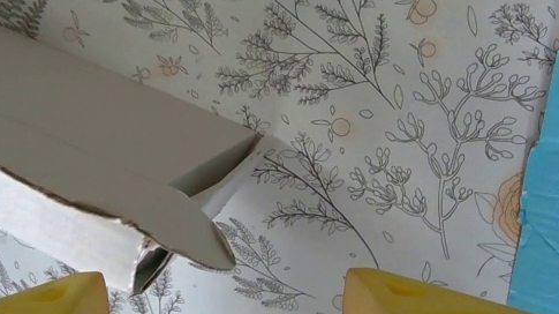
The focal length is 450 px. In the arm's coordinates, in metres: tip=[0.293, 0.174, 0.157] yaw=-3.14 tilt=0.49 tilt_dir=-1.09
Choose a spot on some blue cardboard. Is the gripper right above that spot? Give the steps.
Blue cardboard: at (548, 284)
Going straight down, the gripper lands at: (288, 186)
Error right in the picture ≈ 0.116 m
Error up in the picture ≈ -0.042 m
Picture right, in the arm's axes = (cos(yaw), sin(yaw)) = (cos(-3.14), sin(-3.14)) = (-1.000, -0.002)
Picture up, in the arm's axes = (-sin(yaw), cos(yaw)) = (0.002, -1.000)
Move = error right × picture right + error up × picture up = 0.116 × (-1.000, -0.002) + (-0.042) × (0.002, -1.000) = (-0.116, 0.042) m
New position = tip + move = (0.293, 0.174) + (-0.116, 0.042) = (0.177, 0.216) m
Length of the move = √((-0.116)² + 0.042²) = 0.123 m
Lined up (within 0.02 m)? 0.123 ≥ 0.02, so no
